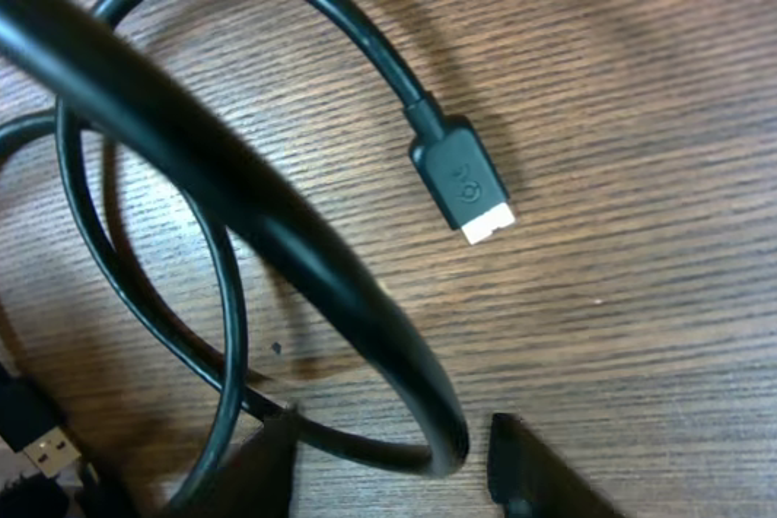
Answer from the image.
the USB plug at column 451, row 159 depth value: 4 in
